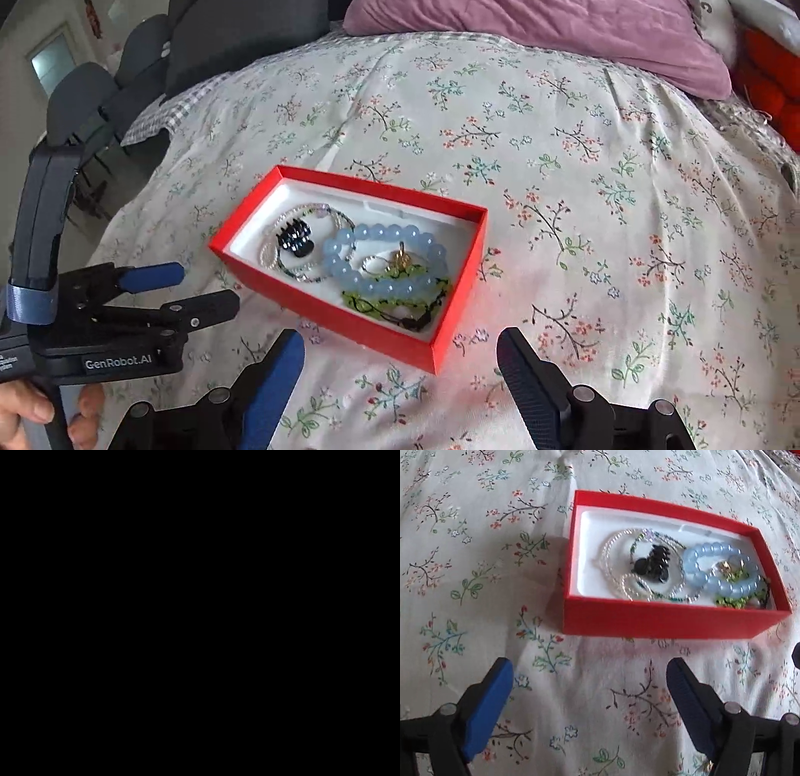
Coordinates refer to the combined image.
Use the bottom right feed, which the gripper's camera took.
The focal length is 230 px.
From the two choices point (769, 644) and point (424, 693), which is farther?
point (769, 644)

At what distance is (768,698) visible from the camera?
16.4 centimetres

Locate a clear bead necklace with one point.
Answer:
[617,547]

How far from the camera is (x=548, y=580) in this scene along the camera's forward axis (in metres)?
0.178

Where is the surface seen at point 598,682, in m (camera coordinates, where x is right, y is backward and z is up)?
(-0.001, -0.156, -0.047)

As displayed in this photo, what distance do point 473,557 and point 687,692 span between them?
18.9 centimetres

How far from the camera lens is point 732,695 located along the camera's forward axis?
165 millimetres

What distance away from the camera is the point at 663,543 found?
0.173 m

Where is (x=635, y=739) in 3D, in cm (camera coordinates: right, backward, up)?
(2.5, -14.5, -8.7)

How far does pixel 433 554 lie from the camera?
175 mm

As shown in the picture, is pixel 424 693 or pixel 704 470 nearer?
pixel 424 693

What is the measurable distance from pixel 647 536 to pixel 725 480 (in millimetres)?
240

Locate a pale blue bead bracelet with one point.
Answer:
(703, 584)

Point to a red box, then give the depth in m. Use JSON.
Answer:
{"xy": [659, 623], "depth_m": 0.149}

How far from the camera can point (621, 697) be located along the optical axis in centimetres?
15.4

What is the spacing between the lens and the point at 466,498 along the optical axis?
0.201 m

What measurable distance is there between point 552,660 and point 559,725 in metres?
0.045

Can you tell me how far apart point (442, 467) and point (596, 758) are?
382 mm

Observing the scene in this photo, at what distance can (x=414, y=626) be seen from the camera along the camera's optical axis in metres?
0.146

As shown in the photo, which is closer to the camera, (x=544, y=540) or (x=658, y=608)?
(x=658, y=608)
